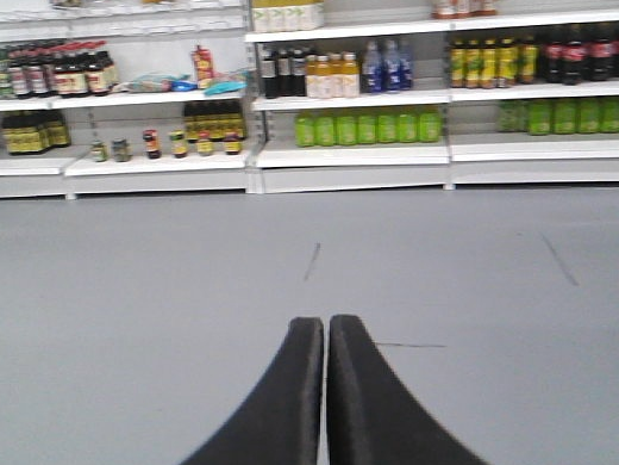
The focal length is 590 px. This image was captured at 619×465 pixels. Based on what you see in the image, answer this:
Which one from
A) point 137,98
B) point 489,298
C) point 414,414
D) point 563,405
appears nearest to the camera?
point 414,414

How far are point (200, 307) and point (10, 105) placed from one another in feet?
5.355

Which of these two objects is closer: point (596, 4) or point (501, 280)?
point (501, 280)

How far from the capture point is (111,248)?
93.53 inches

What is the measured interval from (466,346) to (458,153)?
1.237m

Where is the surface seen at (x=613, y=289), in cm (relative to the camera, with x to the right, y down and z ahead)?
(94.4, 17.6, 183.0)

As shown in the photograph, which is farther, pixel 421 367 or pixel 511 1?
pixel 511 1

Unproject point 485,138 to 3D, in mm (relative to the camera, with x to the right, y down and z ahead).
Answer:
(832, -444, 2769)

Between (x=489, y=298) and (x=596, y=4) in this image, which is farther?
(x=596, y=4)

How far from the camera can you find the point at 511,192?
257.5cm

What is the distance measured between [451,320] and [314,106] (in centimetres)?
128.5

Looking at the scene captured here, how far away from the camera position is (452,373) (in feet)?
5.022

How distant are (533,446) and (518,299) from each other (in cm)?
59.6

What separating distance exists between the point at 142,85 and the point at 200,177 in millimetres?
504

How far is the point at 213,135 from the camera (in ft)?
9.658

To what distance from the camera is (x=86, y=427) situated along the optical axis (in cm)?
146.7

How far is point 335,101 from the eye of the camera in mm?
2625

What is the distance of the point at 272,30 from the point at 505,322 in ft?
5.276

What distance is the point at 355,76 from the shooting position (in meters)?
2.580

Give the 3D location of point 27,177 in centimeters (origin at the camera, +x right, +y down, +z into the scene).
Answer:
(-136.4, -27.0, 290.0)

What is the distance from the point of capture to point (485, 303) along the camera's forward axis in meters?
1.812

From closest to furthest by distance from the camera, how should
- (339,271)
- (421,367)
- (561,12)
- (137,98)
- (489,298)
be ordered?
(421,367) → (489,298) → (339,271) → (561,12) → (137,98)

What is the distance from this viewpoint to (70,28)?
2965 mm
